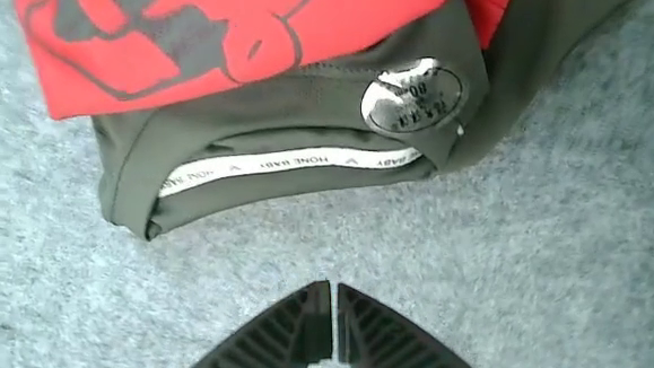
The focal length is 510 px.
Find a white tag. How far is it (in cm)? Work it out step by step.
Position in the image: (192, 174)
Edges: (166, 180), (414, 148)
Apparent size = √((414 - 166)² + (180 - 148)²) = 250 px
Actual size ≈ 9.6 cm
Depth = focal length × actual size / apparent size = 510 × 9.6 / 250 = 19.6 cm
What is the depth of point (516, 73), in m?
0.194
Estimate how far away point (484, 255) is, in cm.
22.6
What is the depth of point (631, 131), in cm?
20.9
